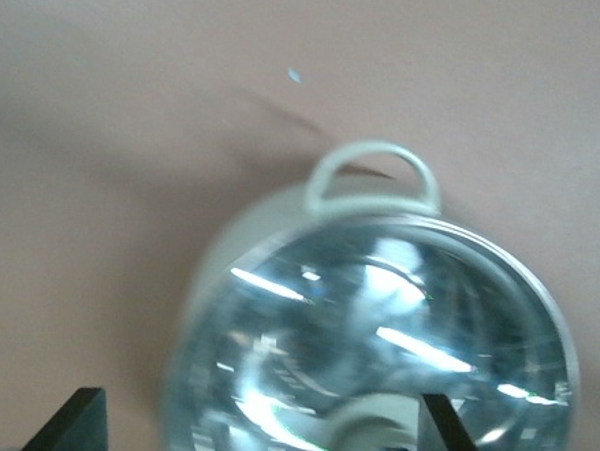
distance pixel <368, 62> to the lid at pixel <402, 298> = 176 mm.
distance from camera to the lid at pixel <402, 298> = 390 mm.
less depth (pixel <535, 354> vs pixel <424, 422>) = Pixel <424, 422>.
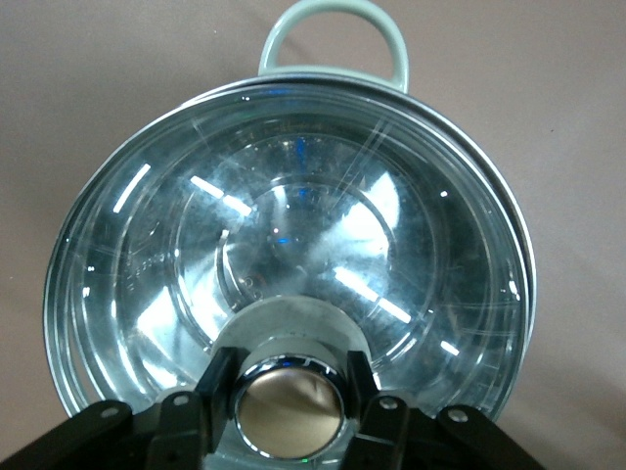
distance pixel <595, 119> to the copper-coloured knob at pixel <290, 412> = 328 mm.
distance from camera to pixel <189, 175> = 195 mm.
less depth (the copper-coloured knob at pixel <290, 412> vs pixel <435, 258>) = The copper-coloured knob at pixel <290, 412>.
